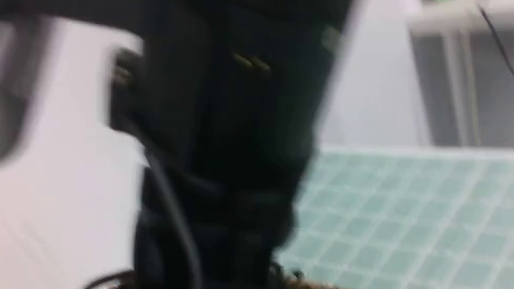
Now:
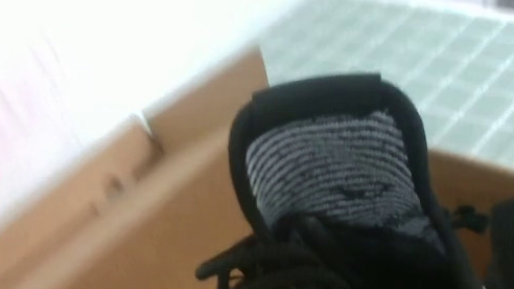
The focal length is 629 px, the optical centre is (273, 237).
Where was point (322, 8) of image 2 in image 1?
hidden
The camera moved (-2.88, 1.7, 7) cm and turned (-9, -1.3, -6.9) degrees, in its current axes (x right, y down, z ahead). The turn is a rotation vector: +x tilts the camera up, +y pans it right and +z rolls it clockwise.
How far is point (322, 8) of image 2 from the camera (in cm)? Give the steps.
Match in image 1: hidden, so can't triangulate
Depth ≈ 84.9 cm
